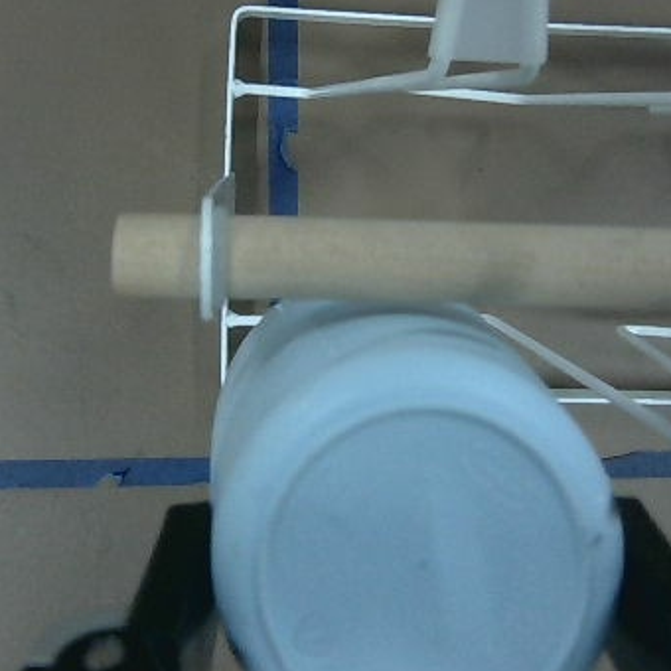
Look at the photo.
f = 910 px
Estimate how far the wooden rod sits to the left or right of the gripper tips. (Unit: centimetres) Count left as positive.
1.1
